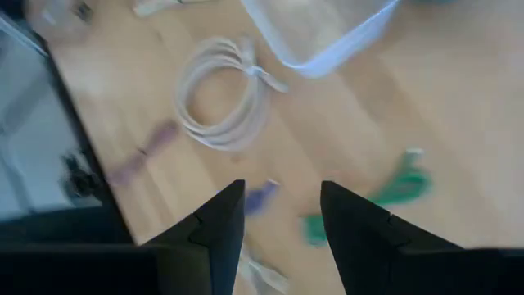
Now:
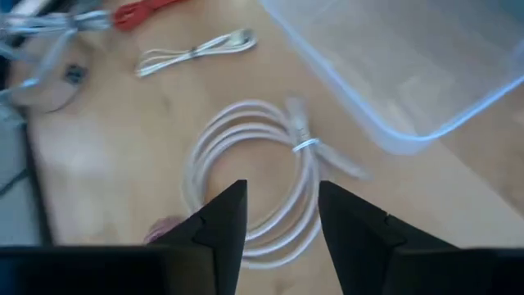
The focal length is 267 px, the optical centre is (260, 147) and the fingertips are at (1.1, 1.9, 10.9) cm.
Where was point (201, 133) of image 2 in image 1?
[186, 63]
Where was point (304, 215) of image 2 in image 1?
[247, 114]
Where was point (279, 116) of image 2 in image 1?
[236, 50]
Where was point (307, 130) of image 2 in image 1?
[253, 60]
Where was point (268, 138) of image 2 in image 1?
[230, 66]
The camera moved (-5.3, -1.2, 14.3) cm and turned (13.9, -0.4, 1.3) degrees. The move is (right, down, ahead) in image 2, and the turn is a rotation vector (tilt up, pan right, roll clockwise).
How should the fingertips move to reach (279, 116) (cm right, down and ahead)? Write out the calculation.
Match in image 1: (236, 50)
Lens distortion: small
Corrected for the turn = (236, 50) rotated by (-13.9, 0.4, -1.3) degrees = (238, 119)
Shift in x = 238 − 279 = -41 px
Pixels from centre = 238 − 260 = -22 px
Depth = (focal length × move right − pixels from centre × move ahead) / shift = (267 × (-5.3) − (-22) × 14.3) / (-41) = (-1415.1 − (-314.6)) / (-41) = -1100.5 / (-41) = 26.8 cm
Right of the camera = (x − centre x) × depth / focal length = (279 − 260) × 26.8 / 267 = 1.9 cm
Down from the camera = (y − centre y) × depth / focal length = (116 − 147) × 26.8 / 267 = -3.1 cm
From the fingertips = (right, down, depth) − fingertips = (1.9, -3.1, 26.8) − (1.1, 1.9, 10.9) = (0.8, -5.0, 15.9) cm
Would closing now pinch that exact spot? no
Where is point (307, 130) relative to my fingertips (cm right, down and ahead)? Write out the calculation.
Match in image 1: (253, 60)
Lens distortion: small
Corrected for the turn = (253, 60) rotated by (-13.9, 0.4, -1.3) degrees = (254, 128)
Shift in x = 254 − 307 = -53 px
Pixels from centre = 254 − 260 = -6 px
Depth = (focal length × move right − pixels from centre × move ahead) / shift = (267 × (-5.3) − (-6) × 14.3) / (-53) = (-1415.1 − (-85.8)) / (-53) = -1329.3 / (-53) = 25.1 cm
Right of the camera = (x − centre x) × depth / focal length = (307 − 260) × 25.1 / 267 = 4.4 cm
Down from the camera = (y − centre y) × depth / focal length = (130 − 147) × 25.1 / 267 = -1.6 cm
From the fingertips = (right, down, depth) − fingertips = (4.4, -1.6, 25.1) − (1.1, 1.9, 10.9) = (3.3, -3.5, 14.2) cm
Would closing now pinch that exact spot? no
